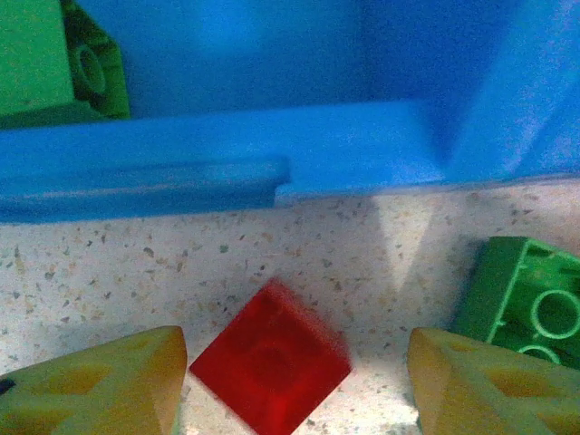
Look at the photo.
Operator: How far must the fingertips go to be at the red brick seen at x=269, y=358 in millimetres? Number only.
Robot: 8
